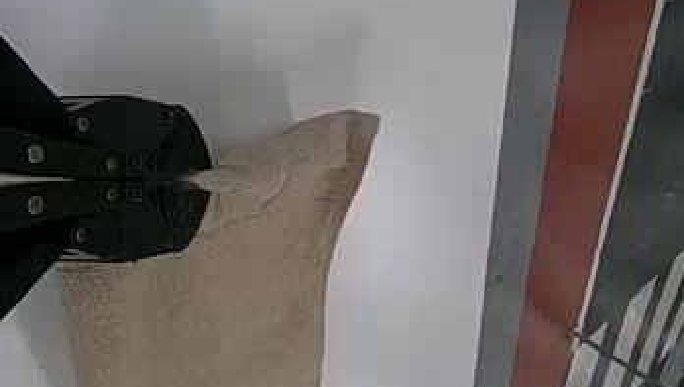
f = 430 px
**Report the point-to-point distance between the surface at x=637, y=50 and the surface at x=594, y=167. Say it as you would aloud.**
Two feet.

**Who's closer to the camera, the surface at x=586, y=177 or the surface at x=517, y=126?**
The surface at x=517, y=126.

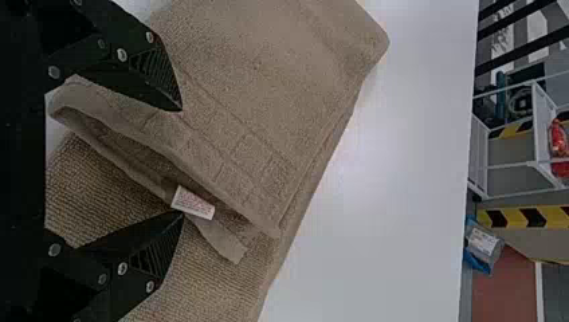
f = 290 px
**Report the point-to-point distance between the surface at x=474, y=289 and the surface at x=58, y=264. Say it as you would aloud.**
Seven feet.

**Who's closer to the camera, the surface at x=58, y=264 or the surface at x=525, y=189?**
The surface at x=58, y=264.

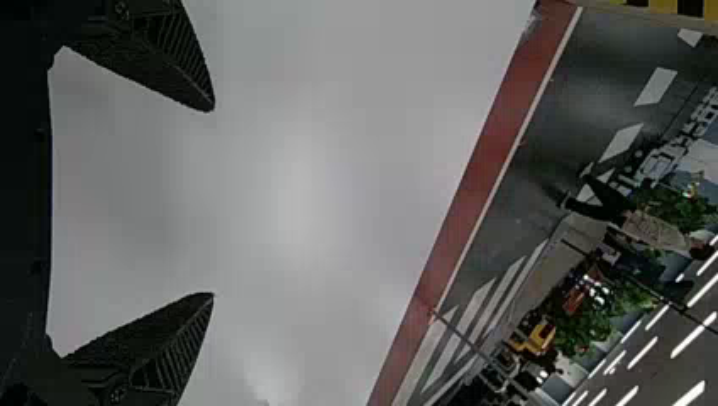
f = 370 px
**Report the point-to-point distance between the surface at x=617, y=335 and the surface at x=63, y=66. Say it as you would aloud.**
Thirty-four feet.

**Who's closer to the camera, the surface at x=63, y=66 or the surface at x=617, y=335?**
The surface at x=63, y=66.

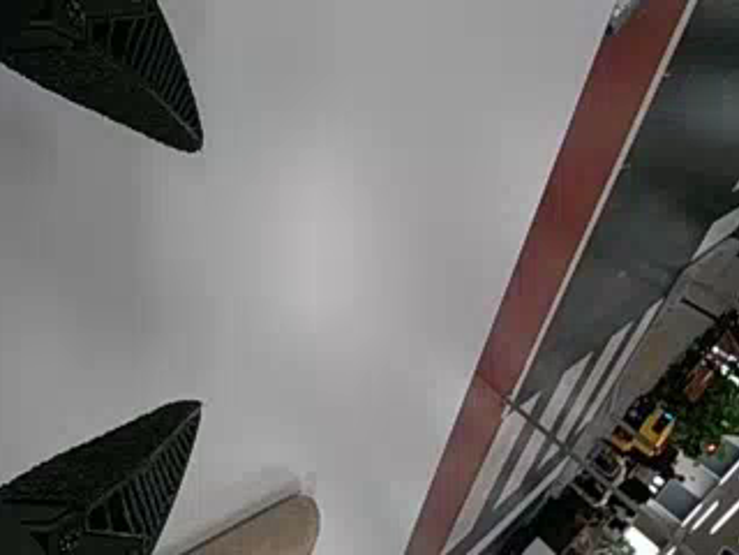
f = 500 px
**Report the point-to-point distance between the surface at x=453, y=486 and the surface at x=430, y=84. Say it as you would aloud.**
Thirteen feet.

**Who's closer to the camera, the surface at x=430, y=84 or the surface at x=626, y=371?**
The surface at x=430, y=84.

